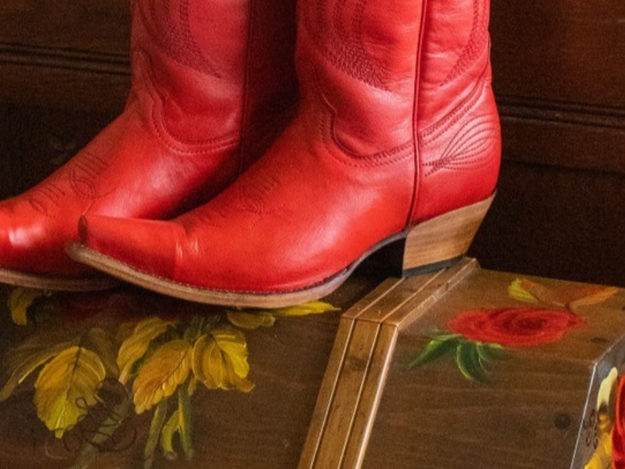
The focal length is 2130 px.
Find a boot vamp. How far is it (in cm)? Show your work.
Location: (272, 221)
Opposite edges: (91, 250), (411, 186)
Size in pixels = sqrt((411 - 91)**2 + (250 - 186)**2) = 326 px
Real size ~ 20.1 cm
Distance from the camera = focal length * real size / size in pixels = 2130 * 20.1 / 326 = 131.3 cm
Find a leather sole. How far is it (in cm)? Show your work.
Location: (415, 261)
Opposite edges: (76, 261), (470, 241)
Size in pixels = sqrt((470 - 76)**2 + (261 - 241)**2) = 395 px
Real size ~ 25.3 cm
Distance from the camera = focal length * real size / size in pixels = 2130 * 25.3 / 395 = 136.4 cm
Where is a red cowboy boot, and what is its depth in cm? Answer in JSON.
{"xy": [363, 31], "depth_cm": 132.8}
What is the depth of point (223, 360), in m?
1.295
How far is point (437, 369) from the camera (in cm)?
126.4
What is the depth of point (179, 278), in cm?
128.7
